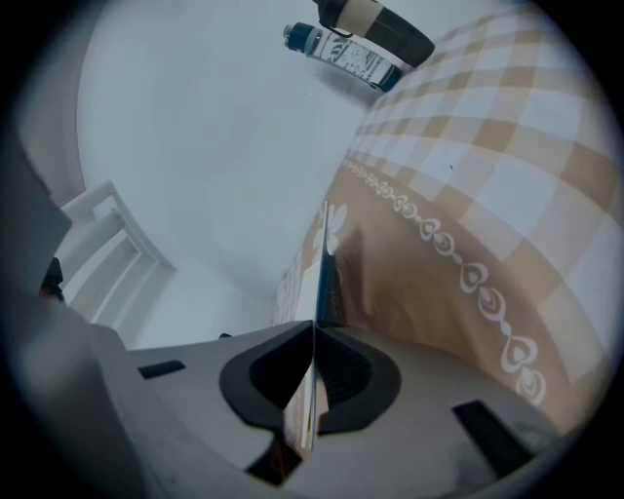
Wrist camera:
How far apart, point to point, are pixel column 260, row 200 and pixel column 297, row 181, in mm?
146 mm.
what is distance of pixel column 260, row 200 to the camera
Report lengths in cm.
48.3 cm.
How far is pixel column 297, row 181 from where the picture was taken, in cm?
44.3 cm.
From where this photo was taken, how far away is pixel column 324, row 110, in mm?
313 mm.
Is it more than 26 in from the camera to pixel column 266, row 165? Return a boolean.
False
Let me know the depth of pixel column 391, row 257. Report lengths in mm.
133 mm.
